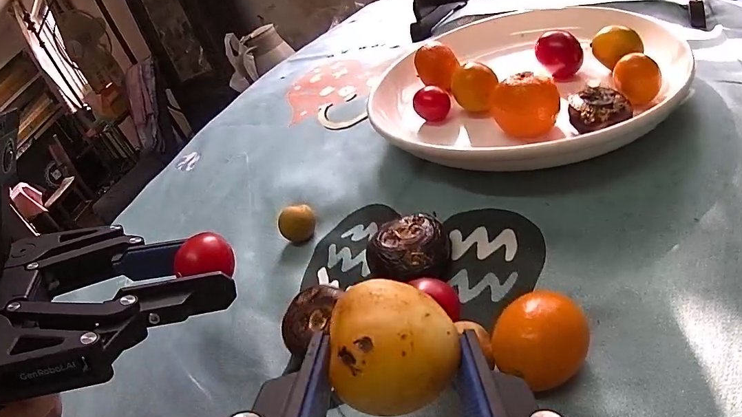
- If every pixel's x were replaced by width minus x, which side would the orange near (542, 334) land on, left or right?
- left
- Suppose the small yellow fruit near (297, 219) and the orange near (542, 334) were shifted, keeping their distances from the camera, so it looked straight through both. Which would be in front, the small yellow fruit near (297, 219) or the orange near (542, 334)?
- the orange
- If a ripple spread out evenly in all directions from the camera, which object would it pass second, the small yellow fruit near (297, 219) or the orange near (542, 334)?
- the small yellow fruit
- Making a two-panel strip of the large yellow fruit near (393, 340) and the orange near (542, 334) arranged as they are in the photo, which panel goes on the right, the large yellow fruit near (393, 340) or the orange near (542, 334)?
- the orange
